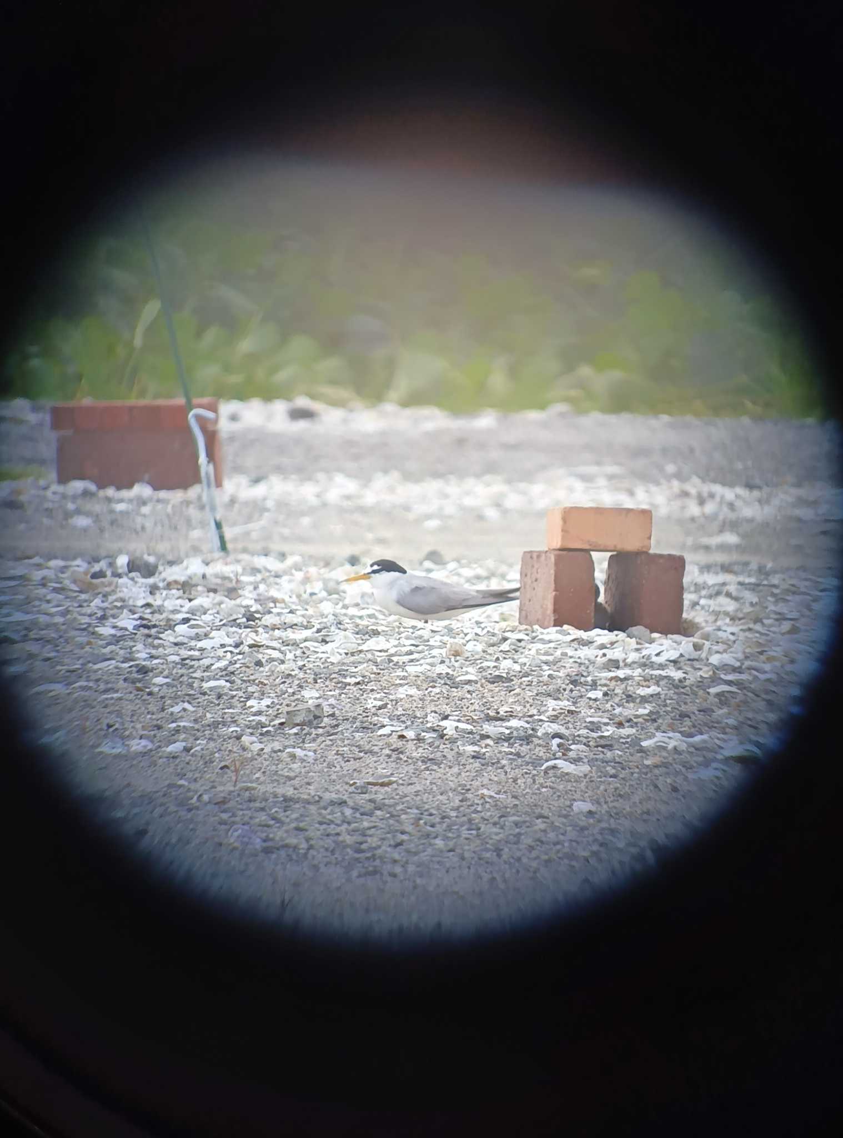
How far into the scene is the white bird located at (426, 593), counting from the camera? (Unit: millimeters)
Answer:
1256 millimeters
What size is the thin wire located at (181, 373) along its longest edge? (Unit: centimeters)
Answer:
53.7 centimeters
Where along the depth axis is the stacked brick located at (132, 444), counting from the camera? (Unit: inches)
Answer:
56.1 inches
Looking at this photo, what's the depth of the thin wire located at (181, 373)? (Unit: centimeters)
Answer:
146.8 centimeters
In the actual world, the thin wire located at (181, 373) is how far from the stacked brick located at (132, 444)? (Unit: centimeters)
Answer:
13.7 centimeters
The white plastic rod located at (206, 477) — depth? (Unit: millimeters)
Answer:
1483 millimeters
